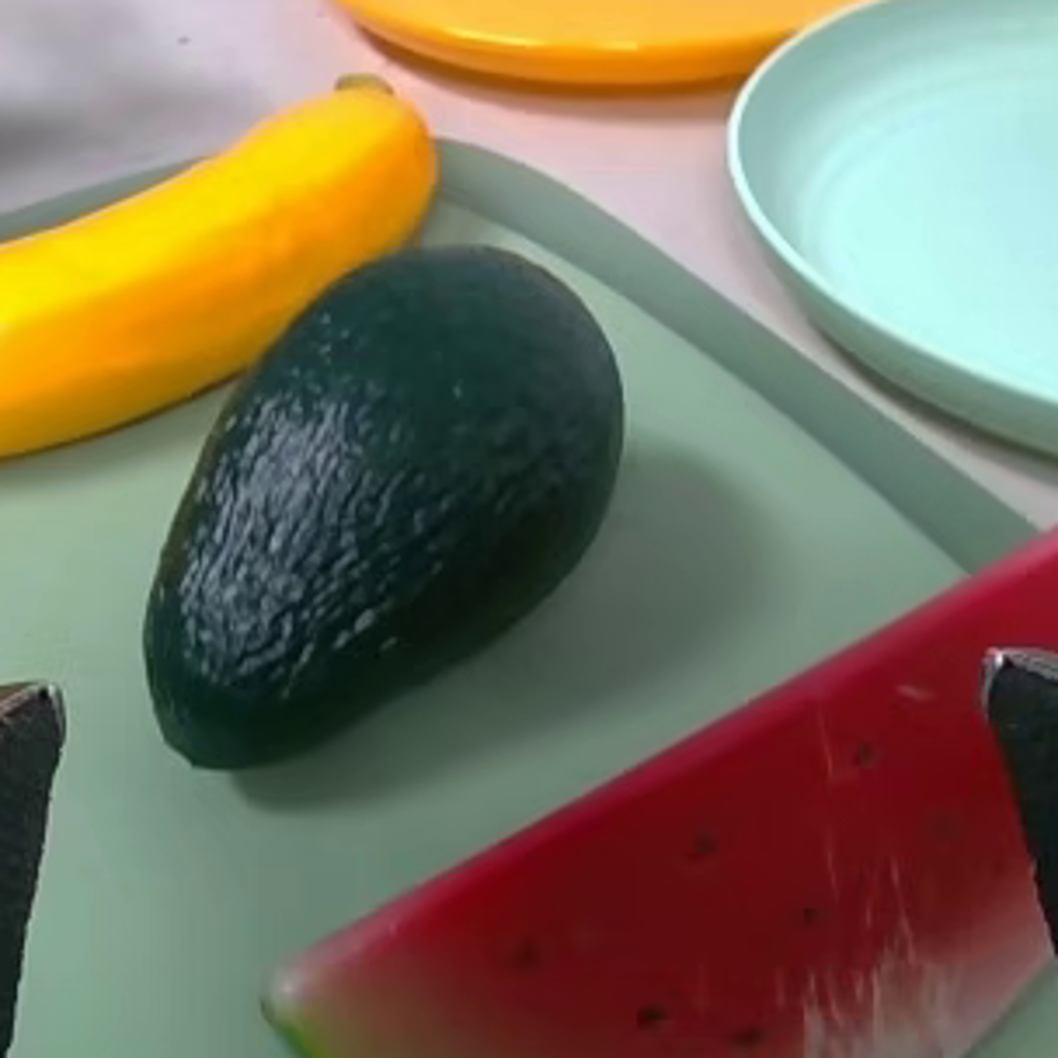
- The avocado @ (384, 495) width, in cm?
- Maybe 5.3 centimeters.
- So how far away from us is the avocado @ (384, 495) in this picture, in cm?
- Looks like 19.0 centimeters.
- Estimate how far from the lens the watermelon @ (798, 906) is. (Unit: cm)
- Its depth is about 14.0 centimeters.
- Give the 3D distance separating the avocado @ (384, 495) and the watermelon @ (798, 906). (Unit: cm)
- That's roughly 8.1 centimeters.
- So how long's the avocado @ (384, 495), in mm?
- I'd say 90 millimeters.
